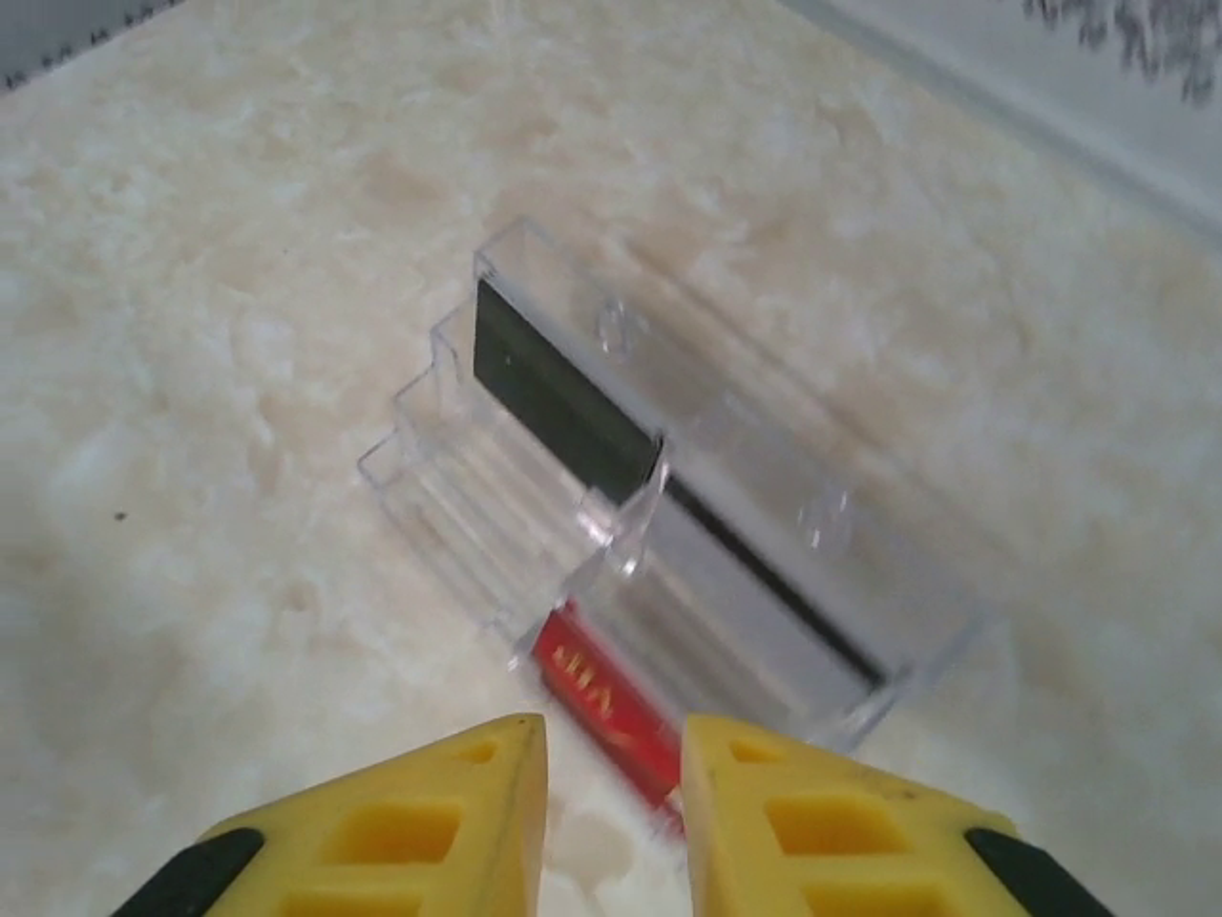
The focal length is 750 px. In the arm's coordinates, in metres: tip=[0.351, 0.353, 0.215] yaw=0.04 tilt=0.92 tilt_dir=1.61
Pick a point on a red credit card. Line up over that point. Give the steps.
Red credit card: pixel (583, 677)
Spot straight below the gripper: (613, 815)
Gap right in the picture: about -0.010 m
Gap up in the picture: about 0.043 m
Picture right, in the arm's axes = (cos(yaw), sin(yaw)) = (cos(0.04), sin(0.04)) = (0.999, 0.040)
Picture up, in the arm's axes = (-sin(yaw), cos(yaw)) = (-0.040, 0.999)
Move = gap right * picture right + gap up * picture up = -0.010 * (0.999, 0.040) + 0.043 * (-0.040, 0.999) = (-0.012, 0.043) m
Goal = tip + move = (0.351, 0.353) + (-0.012, 0.043) = (0.339, 0.396) m
Length of the move = sqrt((-0.012)^2 + 0.043^2) = 0.045 m
Already lined up (within 0.02 m)? 0.045 >= 0.02, so no
